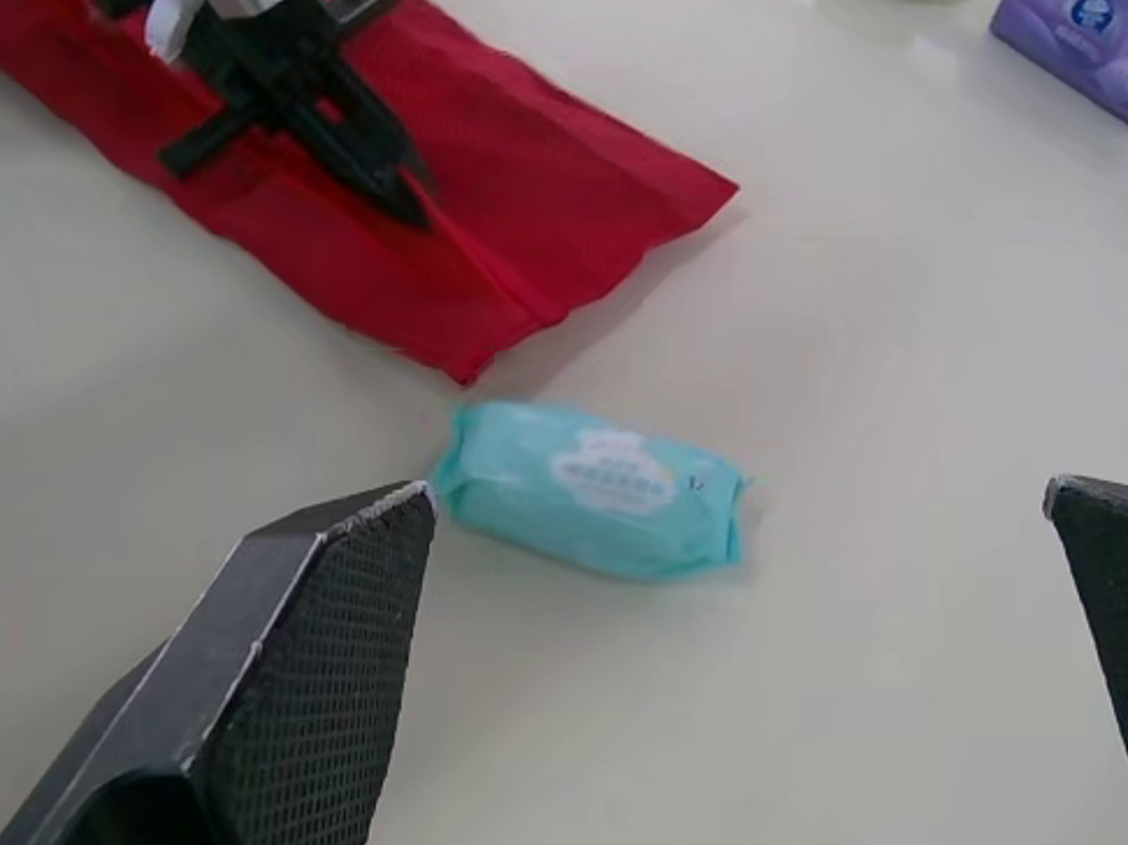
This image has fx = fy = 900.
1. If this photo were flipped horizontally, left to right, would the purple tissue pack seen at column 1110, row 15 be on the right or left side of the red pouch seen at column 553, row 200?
left
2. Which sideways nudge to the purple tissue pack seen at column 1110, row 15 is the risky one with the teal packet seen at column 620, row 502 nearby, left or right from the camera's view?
left
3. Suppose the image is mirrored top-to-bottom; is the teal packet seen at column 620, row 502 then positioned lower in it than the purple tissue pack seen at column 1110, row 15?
no
